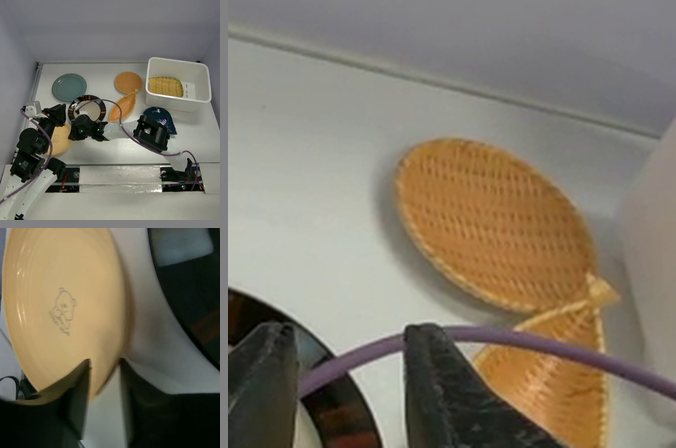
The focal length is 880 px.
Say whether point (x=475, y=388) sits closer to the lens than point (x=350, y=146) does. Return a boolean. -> true
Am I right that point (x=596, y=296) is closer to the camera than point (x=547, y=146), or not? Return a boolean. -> true
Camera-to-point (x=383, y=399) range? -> 543 mm
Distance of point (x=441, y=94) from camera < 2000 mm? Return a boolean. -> true
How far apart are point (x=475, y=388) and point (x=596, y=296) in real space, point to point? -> 525 mm
